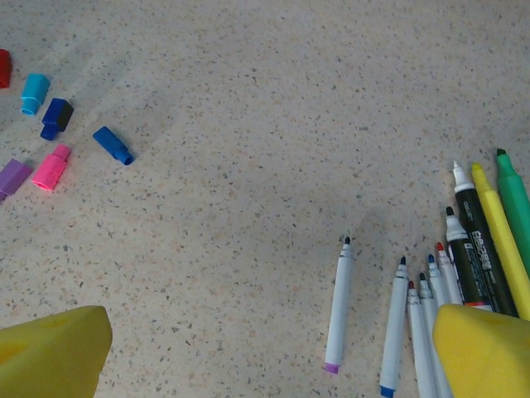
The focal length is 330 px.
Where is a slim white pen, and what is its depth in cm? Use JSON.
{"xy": [344, 267], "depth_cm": 22.0}
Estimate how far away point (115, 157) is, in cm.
24.8
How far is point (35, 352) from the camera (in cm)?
6.6
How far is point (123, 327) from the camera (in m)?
0.209
